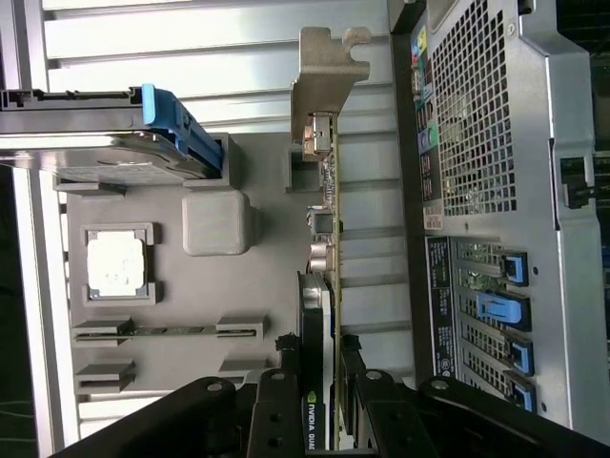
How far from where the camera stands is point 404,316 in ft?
1.025

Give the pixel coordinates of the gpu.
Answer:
(333,219)

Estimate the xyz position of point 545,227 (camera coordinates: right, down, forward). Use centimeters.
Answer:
(9.8, -0.3, 15.1)

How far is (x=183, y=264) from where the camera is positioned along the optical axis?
1.003 feet

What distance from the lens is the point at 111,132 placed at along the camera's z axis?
157 mm

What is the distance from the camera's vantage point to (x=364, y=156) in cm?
31.1

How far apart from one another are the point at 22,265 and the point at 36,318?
0.045 metres

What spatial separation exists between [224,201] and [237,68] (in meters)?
0.190

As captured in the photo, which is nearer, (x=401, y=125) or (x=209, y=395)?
(x=209, y=395)

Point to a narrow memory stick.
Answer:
(162, 331)

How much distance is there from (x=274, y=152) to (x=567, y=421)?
248 mm

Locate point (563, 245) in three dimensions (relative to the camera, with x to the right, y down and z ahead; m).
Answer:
(0.101, 0.005, 0.144)

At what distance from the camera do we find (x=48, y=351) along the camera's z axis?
0.311 meters

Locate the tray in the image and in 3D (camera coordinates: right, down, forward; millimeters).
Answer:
[253,277], at (-42, 35, 308)

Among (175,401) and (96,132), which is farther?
(96,132)

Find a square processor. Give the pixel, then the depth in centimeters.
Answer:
(115, 264), 28.9 centimeters

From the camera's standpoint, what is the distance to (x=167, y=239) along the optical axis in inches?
12.00

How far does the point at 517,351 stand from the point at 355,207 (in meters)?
0.166

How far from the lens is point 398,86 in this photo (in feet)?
0.960

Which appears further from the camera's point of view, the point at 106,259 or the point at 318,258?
the point at 106,259

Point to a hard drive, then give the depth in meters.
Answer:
(95,143), 0.161 meters

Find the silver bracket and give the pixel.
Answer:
(329, 67)

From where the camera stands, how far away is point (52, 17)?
0.309m
